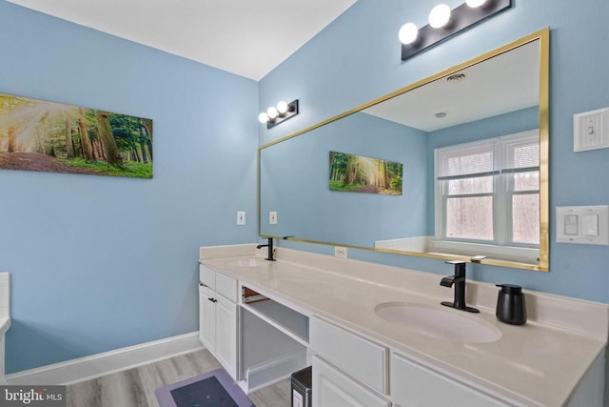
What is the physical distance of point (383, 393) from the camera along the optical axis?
889 millimetres

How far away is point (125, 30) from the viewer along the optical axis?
6.57ft

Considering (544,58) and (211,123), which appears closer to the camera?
(544,58)

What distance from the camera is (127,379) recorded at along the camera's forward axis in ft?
6.43

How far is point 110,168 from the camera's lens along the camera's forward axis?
79.4 inches

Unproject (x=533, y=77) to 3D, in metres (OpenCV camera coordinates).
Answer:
(0.85, -0.46, 1.05)

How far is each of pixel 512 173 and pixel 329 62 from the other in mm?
1349

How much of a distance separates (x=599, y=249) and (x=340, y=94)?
4.83 ft

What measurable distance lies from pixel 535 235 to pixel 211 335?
2061 millimetres

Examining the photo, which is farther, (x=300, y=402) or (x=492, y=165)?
(x=300, y=402)

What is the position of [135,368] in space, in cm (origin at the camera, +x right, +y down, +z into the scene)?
(-124, 121, 209)

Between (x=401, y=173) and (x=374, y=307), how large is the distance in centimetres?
71

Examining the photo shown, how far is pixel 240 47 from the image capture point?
86.6 inches

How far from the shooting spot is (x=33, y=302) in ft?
5.89

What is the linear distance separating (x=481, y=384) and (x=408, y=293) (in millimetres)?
712

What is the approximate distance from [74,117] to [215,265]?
137 cm

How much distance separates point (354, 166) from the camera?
1808mm

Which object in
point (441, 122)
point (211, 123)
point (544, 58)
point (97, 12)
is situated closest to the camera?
point (544, 58)

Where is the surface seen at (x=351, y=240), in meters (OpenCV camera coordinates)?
(0.29, 0.23, 1.78)

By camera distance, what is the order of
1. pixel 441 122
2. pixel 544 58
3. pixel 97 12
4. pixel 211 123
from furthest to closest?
pixel 211 123, pixel 97 12, pixel 441 122, pixel 544 58

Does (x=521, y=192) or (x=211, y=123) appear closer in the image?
(x=521, y=192)

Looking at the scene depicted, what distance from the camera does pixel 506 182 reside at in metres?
1.12

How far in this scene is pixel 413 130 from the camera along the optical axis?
146cm
